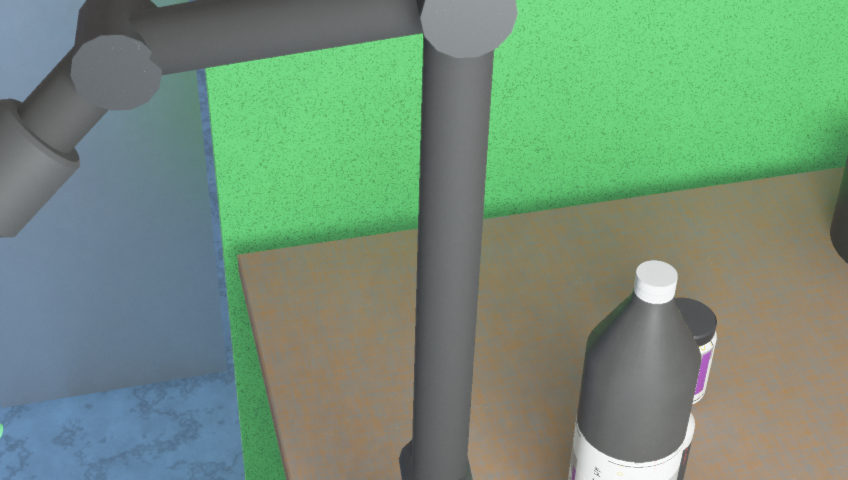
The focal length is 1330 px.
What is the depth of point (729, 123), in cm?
159.5
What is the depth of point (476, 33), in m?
0.730
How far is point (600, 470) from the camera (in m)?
1.052
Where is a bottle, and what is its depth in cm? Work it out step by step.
Location: (637, 386)
Edges: (583, 366), (696, 381)
Size in pixels = √((696 - 583)² + (381 - 366)²) = 114 px
True size ≈ 8.5 cm
Depth = focal length × true size / size in pixels = 1330 × 8.5 / 114 = 99.2 cm
